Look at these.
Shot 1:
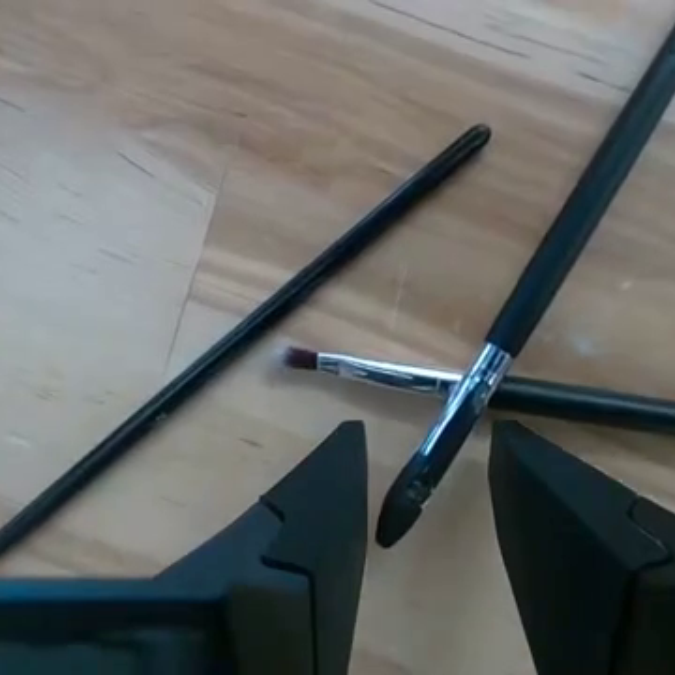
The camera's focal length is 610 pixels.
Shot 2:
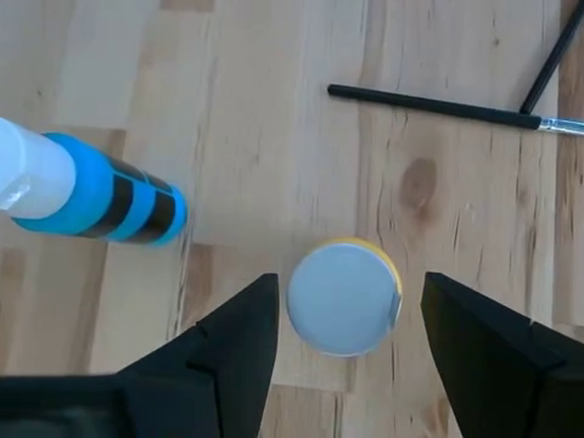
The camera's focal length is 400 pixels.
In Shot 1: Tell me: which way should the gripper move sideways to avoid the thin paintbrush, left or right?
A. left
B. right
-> A.
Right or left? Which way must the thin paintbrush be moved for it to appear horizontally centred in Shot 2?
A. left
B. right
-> A.
